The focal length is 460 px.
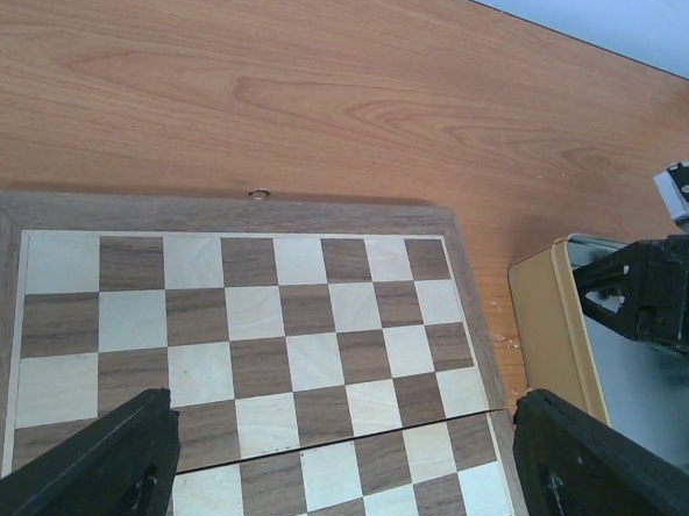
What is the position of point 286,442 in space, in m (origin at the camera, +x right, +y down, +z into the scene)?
(-0.029, 0.093, 0.230)

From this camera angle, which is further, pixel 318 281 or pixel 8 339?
pixel 318 281

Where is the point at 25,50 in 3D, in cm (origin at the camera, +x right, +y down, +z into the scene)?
(-19.9, -12.9, 27.8)

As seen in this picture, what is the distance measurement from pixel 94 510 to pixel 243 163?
0.876 feet

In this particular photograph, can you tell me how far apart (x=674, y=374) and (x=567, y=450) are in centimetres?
42.9

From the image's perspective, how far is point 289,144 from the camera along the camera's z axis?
1.089 ft

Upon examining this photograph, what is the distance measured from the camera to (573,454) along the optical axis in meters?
0.072

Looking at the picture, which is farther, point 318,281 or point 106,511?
point 318,281

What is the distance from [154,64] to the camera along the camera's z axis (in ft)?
1.022

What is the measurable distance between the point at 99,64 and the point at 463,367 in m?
0.309

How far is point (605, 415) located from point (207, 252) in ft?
0.854

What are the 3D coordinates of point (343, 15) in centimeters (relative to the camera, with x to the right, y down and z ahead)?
(-0.1, -22.2, 41.2)

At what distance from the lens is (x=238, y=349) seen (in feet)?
0.782

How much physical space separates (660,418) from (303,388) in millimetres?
323

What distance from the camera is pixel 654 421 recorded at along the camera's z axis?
1.231 ft

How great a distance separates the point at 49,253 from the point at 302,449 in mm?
158

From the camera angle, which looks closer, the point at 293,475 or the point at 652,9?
the point at 293,475

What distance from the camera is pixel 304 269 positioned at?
27.2 cm

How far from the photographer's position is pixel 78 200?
0.766ft

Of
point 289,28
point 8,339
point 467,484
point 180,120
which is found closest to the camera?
point 8,339

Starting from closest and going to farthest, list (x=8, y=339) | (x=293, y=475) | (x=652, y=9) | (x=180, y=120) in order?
(x=8, y=339) → (x=293, y=475) → (x=180, y=120) → (x=652, y=9)

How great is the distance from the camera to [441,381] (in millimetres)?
280

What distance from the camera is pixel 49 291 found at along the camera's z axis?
0.697ft
